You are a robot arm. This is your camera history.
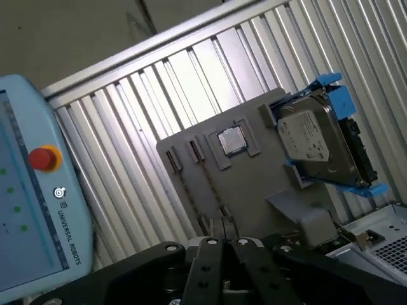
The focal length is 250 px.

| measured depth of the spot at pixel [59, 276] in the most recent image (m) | 0.344 |
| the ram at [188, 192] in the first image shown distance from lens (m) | 0.365 |
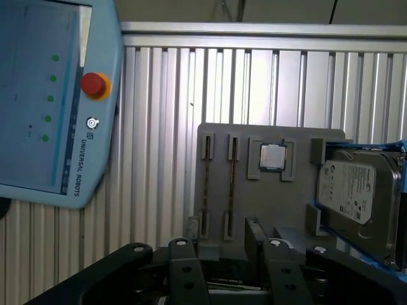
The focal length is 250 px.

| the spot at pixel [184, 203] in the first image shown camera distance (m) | 0.368 |
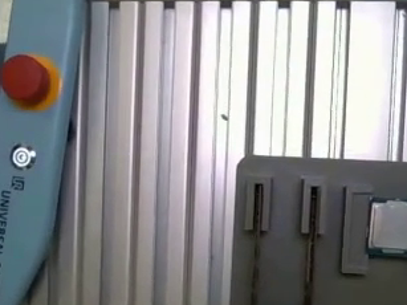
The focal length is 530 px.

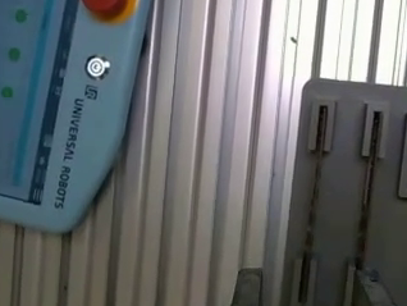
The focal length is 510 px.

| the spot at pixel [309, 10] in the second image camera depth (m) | 0.349 |
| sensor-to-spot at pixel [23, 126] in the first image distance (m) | 0.331 |
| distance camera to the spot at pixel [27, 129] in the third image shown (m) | 0.350 |
